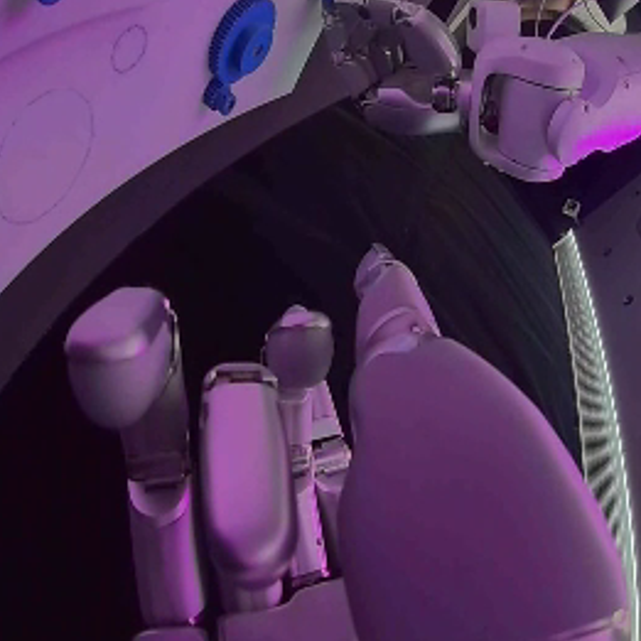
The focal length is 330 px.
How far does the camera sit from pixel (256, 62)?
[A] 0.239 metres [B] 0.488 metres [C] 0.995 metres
[A]
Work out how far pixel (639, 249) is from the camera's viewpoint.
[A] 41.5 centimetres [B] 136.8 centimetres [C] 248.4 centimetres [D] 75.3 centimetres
[B]
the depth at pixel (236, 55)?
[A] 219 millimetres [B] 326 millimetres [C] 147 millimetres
[A]
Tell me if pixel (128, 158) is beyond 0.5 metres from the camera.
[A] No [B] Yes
[A]
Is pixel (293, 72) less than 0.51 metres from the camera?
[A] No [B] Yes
[B]
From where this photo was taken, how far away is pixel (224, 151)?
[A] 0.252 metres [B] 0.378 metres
[B]
